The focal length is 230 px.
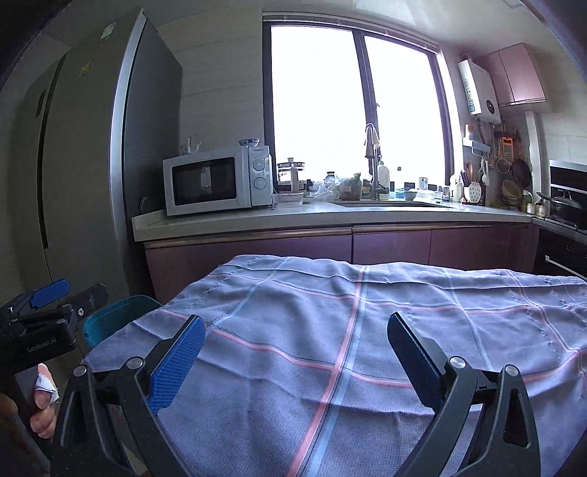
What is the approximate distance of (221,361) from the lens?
21.5 centimetres

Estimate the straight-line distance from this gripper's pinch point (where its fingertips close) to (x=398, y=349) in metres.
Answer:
0.06

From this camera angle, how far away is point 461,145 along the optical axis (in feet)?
4.10

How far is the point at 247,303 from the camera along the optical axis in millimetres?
334

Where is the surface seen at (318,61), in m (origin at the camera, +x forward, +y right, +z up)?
(1.128, 0.164, 1.333)

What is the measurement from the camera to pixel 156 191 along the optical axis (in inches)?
33.44

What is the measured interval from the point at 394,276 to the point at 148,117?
3.538 feet

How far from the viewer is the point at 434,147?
139.1 cm

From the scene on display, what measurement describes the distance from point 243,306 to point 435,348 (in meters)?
0.29

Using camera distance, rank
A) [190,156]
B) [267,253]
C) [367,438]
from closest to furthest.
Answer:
[367,438] → [267,253] → [190,156]

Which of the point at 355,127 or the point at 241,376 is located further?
the point at 355,127

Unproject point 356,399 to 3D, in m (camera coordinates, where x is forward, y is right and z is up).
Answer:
(0.162, 0.053, -0.126)

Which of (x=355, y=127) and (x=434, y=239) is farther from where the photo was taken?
(x=355, y=127)

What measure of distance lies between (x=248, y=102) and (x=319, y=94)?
48.2 cm

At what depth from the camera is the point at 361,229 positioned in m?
0.74

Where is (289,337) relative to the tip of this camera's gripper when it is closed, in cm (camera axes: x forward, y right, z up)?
(12.7, -0.8, -6.2)

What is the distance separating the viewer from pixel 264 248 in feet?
2.37

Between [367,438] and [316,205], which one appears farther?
[316,205]

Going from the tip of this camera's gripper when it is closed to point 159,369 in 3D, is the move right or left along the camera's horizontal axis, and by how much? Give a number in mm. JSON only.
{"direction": "left", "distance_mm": 52}

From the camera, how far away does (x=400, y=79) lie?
120.3 centimetres

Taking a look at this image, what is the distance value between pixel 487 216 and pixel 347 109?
1.08 meters

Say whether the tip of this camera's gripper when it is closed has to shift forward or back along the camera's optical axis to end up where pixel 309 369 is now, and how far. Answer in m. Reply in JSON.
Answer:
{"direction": "forward", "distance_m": 0.074}

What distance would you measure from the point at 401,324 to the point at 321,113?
4.915 ft

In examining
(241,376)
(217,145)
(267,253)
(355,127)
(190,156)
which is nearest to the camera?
(241,376)

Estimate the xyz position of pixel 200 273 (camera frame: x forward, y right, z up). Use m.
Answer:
(0.722, -0.324, -0.067)

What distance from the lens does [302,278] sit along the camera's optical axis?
1.341 ft

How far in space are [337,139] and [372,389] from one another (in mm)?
1441
